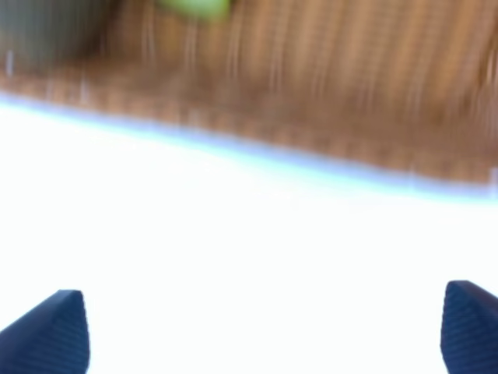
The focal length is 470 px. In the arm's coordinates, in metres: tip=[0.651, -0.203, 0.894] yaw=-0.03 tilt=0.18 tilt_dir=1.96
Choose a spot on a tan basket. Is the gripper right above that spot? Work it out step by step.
Tan basket: pixel (311, 101)
Spot straight below the gripper: (274, 176)
Gap right in the picture ≈ 0.020 m
Gap up in the picture ≈ 0.046 m
Picture right, in the arm's axes = (cos(yaw), sin(yaw)) = (cos(-0.03), sin(-0.03)) = (1.000, -0.030)
Picture up, in the arm's axes = (-sin(yaw), cos(yaw)) = (0.030, 1.000)
Move = gap right · picture right + gap up · picture up = 0.020 · (1.000, -0.030) + 0.046 · (0.030, 1.000) = (0.021, 0.045) m
Goal = tip + move = (0.651, -0.203) + (0.021, 0.045) = (0.672, -0.158) m
Length of the move = √(0.021² + 0.045²) = 0.050 m
Lined up (within 0.02 m)? 0.050 ≥ 0.02, so no
